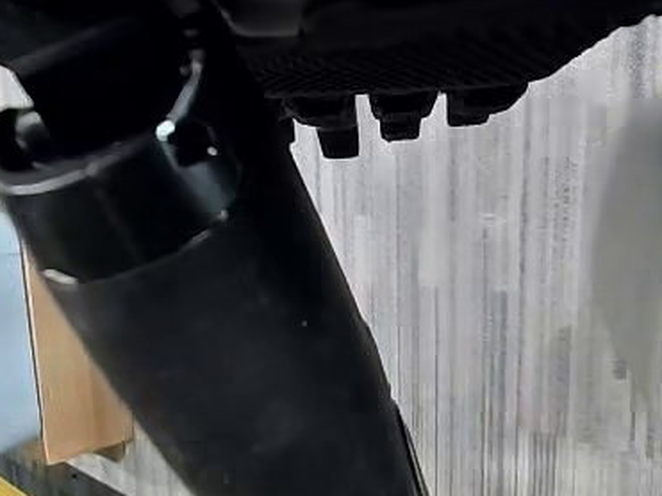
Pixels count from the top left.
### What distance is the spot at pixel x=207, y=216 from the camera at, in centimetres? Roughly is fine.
7 centimetres.

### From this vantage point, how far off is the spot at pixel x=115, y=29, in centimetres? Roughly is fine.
6 centimetres.

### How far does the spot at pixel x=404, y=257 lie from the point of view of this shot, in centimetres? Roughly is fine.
73 centimetres.

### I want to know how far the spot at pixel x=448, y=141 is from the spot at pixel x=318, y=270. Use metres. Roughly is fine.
0.63 metres.

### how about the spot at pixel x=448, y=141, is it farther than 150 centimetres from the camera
Nope.

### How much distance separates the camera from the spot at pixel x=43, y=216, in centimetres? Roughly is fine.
7 centimetres.

